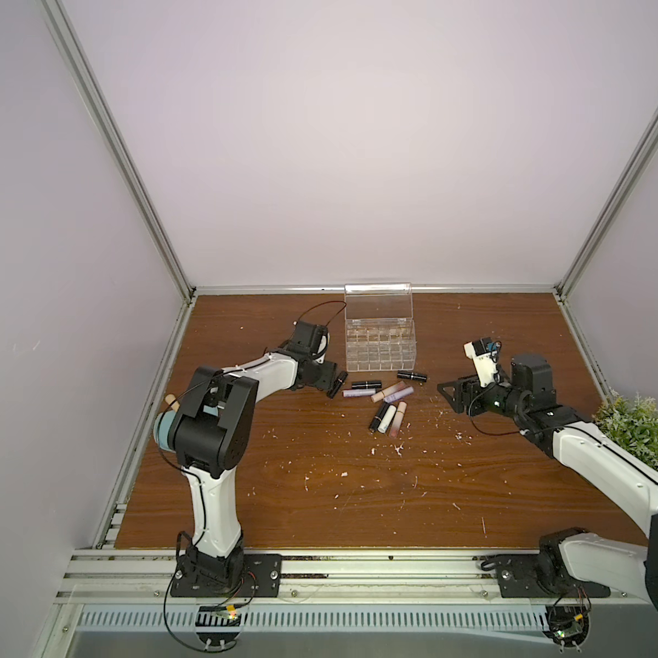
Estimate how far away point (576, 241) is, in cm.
112.4
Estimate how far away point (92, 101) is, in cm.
82.3
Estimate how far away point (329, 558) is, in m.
0.786
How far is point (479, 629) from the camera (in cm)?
70.5
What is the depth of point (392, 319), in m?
1.040
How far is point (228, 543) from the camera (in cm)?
64.3
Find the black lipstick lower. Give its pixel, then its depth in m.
(383, 406), 0.971 m
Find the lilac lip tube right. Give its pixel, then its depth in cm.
(405, 392), 99.4 cm
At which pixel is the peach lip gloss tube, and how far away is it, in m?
(378, 396), 0.985 m
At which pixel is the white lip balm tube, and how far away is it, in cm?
(389, 413), 95.4 cm
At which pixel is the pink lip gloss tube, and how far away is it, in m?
(399, 417), 0.945 m
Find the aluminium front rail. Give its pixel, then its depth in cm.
(311, 577), 76.0 cm
